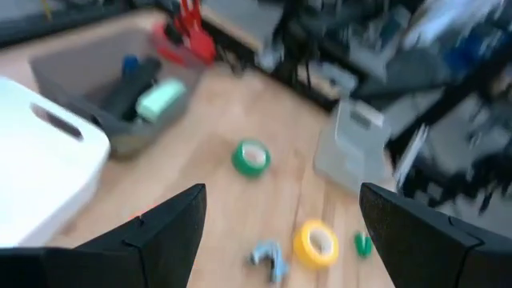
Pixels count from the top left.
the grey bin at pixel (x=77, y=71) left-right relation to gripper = left
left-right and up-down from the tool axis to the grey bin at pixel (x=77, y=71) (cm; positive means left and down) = 25.4, -3.3
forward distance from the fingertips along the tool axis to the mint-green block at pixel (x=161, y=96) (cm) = 27.7
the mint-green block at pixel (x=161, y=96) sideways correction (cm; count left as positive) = 15.0
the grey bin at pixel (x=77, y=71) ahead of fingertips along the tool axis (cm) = 26.0
